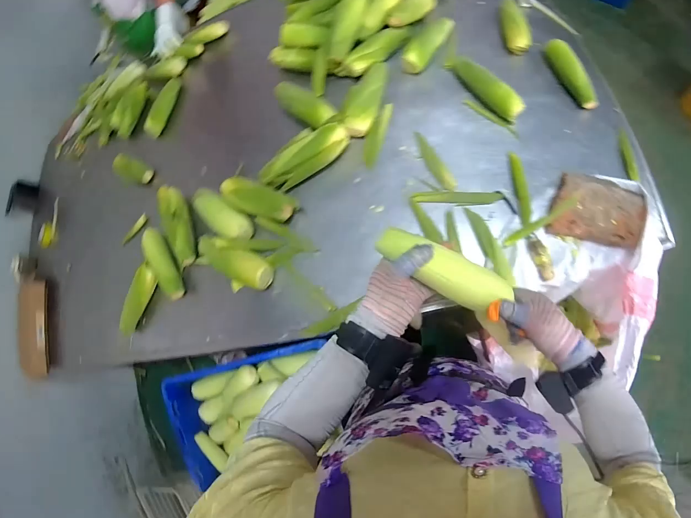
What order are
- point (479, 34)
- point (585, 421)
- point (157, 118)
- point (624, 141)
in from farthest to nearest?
point (157, 118)
point (479, 34)
point (624, 141)
point (585, 421)

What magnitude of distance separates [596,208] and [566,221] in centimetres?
7.3

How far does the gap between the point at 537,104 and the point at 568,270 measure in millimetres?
393

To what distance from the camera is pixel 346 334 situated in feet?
1.361

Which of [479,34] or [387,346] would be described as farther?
[479,34]

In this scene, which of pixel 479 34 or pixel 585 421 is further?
pixel 479 34

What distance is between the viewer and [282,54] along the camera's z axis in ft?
2.468

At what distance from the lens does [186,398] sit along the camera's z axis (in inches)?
34.38

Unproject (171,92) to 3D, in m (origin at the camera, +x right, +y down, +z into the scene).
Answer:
(-0.577, -0.523, 0.881)

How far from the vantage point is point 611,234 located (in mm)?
486

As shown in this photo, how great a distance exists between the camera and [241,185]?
0.721 metres

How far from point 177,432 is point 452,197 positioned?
99.9 cm

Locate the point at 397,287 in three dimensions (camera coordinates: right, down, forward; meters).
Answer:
(0.064, 0.036, 0.411)

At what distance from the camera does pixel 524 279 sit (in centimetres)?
54.8

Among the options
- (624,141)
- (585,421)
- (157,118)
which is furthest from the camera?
(157,118)

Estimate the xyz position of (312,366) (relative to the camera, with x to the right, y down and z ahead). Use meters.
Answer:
(-0.045, 0.135, 0.412)

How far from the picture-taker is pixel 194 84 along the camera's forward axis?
1026 mm

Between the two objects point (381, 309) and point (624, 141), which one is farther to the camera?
point (624, 141)

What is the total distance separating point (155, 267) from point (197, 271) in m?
0.128

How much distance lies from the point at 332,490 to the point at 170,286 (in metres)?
0.699

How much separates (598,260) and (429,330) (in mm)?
835

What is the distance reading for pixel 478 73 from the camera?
60.2cm

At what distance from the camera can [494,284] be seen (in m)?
0.410
